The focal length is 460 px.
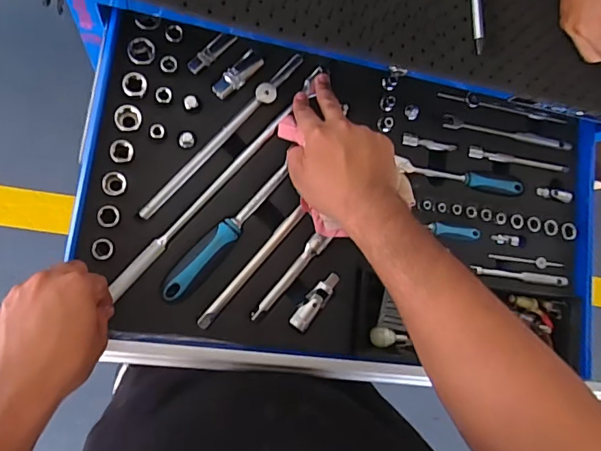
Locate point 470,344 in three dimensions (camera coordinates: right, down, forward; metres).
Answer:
(0.120, 0.083, 0.343)

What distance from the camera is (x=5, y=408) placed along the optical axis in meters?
0.296

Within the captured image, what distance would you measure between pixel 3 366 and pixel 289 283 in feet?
0.878

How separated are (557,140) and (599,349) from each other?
198.3 cm

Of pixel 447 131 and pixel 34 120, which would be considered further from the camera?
pixel 34 120

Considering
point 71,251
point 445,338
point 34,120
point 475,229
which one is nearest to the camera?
point 445,338

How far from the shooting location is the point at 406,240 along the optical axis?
0.383 m

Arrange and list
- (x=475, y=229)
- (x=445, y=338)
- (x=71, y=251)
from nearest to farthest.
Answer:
(x=445, y=338), (x=71, y=251), (x=475, y=229)

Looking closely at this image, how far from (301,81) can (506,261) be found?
0.326 m

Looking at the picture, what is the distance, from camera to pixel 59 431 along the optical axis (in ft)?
2.267

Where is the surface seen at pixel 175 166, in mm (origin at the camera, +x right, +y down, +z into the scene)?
(-130, -61, 466)

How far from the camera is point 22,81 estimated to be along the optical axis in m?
1.187

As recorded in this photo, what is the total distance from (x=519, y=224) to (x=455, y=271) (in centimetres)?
24.6

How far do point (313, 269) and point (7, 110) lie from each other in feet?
3.745

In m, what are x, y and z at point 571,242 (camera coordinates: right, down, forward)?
(0.330, 0.019, 0.589)

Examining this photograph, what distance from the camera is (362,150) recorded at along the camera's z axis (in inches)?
16.92

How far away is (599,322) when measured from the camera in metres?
2.163

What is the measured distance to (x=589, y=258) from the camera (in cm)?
58.1

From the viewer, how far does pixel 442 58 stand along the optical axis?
46.3 cm

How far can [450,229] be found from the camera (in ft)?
1.792

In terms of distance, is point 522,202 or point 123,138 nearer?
point 123,138

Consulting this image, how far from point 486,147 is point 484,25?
157 millimetres
